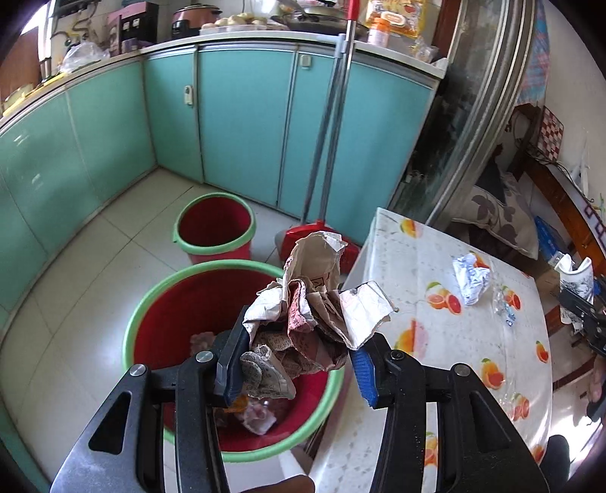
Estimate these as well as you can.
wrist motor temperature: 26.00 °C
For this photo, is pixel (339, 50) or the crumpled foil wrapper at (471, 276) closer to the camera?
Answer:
the crumpled foil wrapper at (471, 276)
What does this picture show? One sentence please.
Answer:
A gripper is holding crumpled paper above a red and green bin in a kitchen.
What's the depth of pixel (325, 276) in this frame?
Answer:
0.110 m
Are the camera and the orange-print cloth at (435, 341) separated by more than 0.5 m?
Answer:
no
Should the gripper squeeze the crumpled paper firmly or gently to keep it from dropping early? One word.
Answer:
Firmly
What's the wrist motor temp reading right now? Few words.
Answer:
26.00 °C
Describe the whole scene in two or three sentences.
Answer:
A black gripper holds a wad of crumpled paper over a red bin with a green rim in a kitchen with teal cabinets. To the right is a table with a fruit-print cover and some crumpled litter on it, and another gripper is partly visible at the right edge. A smaller red and green bin and a red long-handled tool stand near the cabinets.
